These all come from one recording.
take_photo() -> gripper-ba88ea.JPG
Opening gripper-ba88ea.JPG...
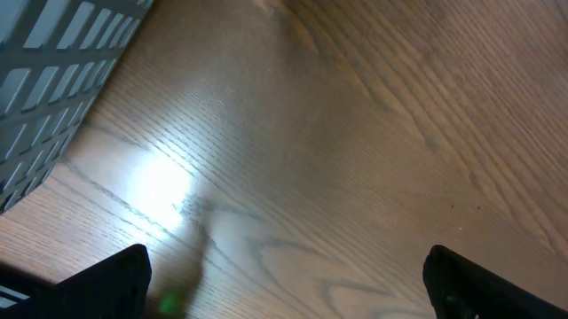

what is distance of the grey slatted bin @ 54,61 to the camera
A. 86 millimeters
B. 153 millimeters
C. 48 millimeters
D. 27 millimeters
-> B
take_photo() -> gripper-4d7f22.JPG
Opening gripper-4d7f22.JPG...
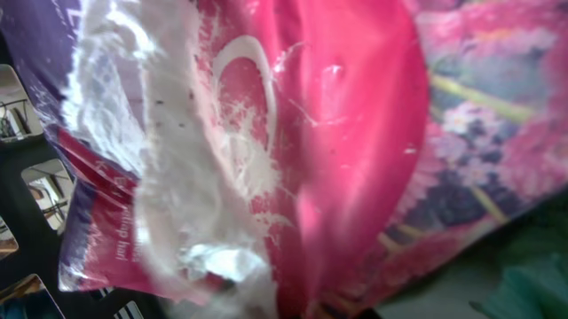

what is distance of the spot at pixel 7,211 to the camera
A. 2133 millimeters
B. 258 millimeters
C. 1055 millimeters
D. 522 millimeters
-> B
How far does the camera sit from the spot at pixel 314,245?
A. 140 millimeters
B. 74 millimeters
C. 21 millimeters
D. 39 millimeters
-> B
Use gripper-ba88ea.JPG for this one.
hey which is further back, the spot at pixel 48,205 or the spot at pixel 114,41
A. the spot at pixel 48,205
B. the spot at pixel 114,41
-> A
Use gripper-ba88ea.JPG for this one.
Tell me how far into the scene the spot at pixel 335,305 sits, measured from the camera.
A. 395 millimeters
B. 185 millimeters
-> A
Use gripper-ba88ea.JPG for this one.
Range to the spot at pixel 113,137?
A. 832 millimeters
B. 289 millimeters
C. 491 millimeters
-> B
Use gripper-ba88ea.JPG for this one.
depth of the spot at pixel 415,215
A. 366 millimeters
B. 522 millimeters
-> A
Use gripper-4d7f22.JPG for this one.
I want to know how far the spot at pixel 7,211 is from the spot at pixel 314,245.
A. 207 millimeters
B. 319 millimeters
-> B
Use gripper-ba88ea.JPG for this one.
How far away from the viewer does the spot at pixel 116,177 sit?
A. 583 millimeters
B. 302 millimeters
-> B
